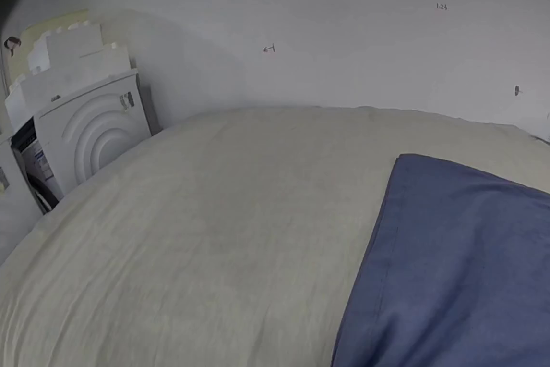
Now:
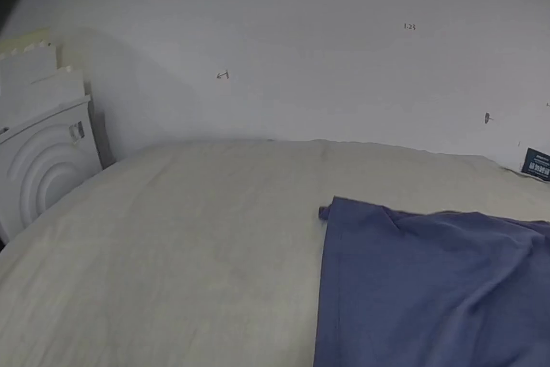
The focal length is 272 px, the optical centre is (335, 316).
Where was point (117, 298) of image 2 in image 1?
[212, 205]
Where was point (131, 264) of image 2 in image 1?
[220, 185]
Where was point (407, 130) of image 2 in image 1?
[443, 100]
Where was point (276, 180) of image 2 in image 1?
[335, 133]
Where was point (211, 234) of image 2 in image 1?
[291, 165]
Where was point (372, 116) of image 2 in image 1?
[410, 86]
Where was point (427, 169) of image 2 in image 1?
[464, 131]
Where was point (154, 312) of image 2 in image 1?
[253, 211]
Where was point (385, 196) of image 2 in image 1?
[430, 146]
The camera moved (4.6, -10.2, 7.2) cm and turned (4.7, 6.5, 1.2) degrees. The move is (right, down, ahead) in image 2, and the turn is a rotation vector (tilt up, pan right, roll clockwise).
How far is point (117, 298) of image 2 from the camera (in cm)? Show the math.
Match in image 1: (212, 205)
Lens distortion: too large to triangulate
Depth ≈ 25.7 cm
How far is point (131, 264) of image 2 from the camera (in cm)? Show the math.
Match in image 1: (220, 185)
Lens distortion: too large to triangulate
Depth ≈ 29.6 cm
